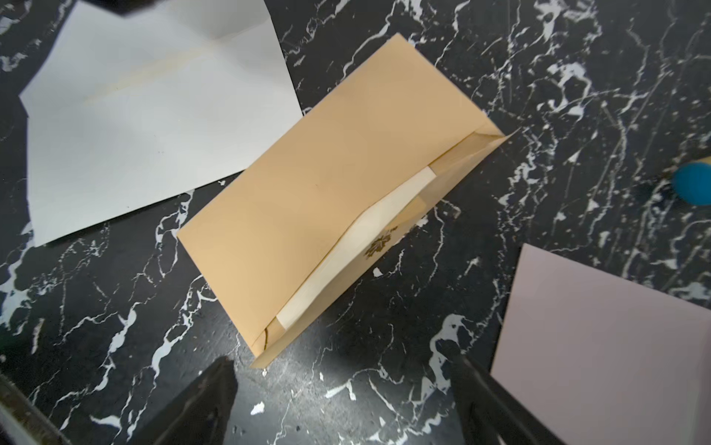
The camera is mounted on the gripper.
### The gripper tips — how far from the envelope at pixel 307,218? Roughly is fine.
10 centimetres.

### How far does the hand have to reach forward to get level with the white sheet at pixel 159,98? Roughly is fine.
16 centimetres.

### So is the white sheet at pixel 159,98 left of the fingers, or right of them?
Left.

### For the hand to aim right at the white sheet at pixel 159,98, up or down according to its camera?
Up.

